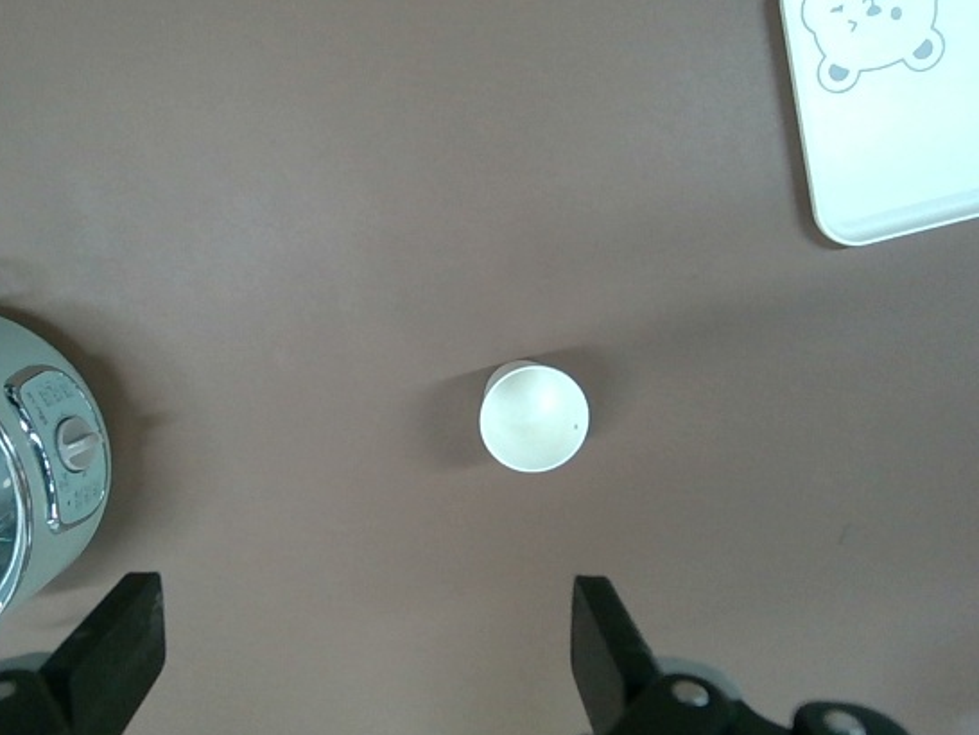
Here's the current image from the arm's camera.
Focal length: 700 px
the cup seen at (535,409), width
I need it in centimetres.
7.8
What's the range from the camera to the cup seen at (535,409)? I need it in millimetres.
504
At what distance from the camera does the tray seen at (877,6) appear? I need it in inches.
20.2
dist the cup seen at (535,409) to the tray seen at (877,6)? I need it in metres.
0.395
